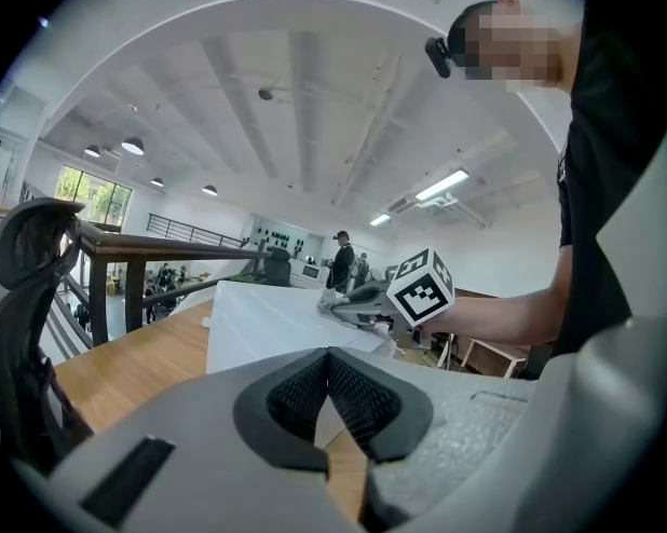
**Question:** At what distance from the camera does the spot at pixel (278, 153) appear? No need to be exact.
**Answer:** around 3.9 meters

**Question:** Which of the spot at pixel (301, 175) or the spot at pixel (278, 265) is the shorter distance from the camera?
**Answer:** the spot at pixel (278, 265)

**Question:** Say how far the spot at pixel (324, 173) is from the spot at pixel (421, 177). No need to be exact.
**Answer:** around 2.7 meters

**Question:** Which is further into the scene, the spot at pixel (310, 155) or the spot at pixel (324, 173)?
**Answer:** the spot at pixel (324, 173)

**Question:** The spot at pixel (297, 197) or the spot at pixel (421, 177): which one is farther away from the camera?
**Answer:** the spot at pixel (297, 197)

